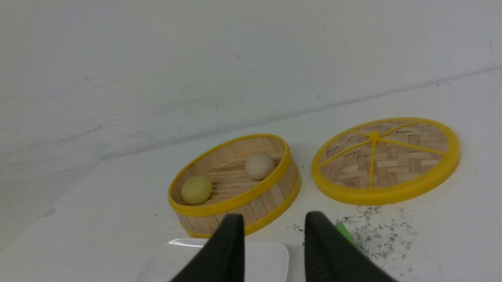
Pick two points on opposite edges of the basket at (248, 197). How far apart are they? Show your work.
Actual size ≈ 20.2 cm
Edge pixels: (178, 217), (293, 160)
Size in pixels = √((293 − 178)² + (217 − 160)²) = 128 px
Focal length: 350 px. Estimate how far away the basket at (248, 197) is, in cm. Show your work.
Distance = focal length × actual size / size in pixels = 350 × 20.2 / 128 = 55.2 cm
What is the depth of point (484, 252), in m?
0.361
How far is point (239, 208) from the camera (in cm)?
51.3
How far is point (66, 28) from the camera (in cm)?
91.1
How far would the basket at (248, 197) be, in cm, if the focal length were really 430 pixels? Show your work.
Distance = focal length × actual size / size in pixels = 430 × 20.2 / 128 = 67.9 cm
